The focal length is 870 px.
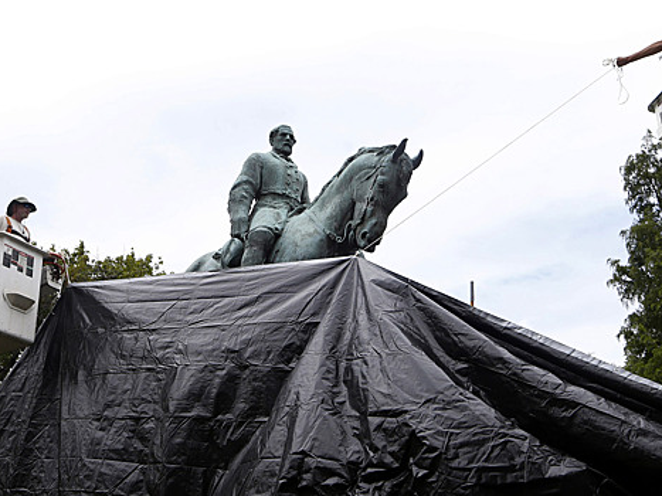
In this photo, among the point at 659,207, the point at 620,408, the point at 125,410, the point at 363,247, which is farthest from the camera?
the point at 659,207

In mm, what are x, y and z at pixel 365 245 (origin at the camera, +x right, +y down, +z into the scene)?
(254, -16, 6487)

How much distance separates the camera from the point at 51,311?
5.21m

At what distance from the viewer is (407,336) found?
4042 millimetres

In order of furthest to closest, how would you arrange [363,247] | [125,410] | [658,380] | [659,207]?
[659,207] > [658,380] > [363,247] > [125,410]

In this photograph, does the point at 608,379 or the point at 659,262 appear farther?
the point at 659,262

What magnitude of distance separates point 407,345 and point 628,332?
565 inches

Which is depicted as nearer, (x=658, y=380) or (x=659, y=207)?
(x=658, y=380)

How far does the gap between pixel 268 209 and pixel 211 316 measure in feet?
8.50

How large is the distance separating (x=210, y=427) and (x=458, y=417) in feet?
4.04

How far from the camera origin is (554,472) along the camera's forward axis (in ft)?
11.0

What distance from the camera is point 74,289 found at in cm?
519

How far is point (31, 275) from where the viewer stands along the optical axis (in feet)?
17.1

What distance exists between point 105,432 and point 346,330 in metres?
1.33

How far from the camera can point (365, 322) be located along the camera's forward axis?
4.16 meters

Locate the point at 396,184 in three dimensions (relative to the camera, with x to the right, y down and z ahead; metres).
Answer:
(0.50, -0.48, 6.62)

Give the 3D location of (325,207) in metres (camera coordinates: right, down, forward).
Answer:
(-0.04, -0.32, 6.85)

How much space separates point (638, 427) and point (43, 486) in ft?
9.47

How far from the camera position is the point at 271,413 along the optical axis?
3.99 m

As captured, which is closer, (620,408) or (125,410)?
(620,408)

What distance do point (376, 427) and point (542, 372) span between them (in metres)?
0.75

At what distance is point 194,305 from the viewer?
4.70 m

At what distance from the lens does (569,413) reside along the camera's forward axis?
138 inches
